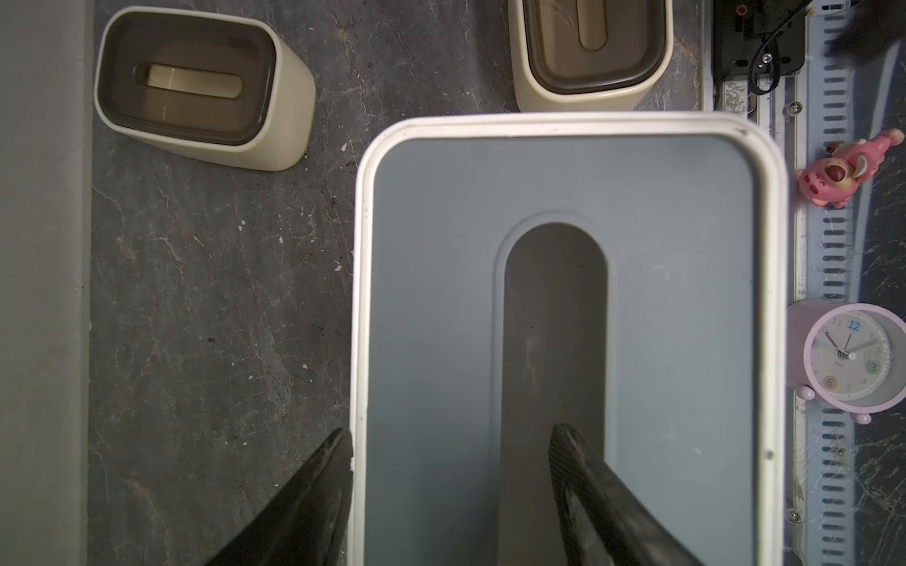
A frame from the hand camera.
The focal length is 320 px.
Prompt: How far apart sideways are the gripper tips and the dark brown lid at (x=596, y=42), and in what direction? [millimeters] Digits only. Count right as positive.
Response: 119

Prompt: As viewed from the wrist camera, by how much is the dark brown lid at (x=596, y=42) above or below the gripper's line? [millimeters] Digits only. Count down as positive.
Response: -128

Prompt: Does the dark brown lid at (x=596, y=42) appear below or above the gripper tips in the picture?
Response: above

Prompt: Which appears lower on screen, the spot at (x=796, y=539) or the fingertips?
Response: the spot at (x=796, y=539)

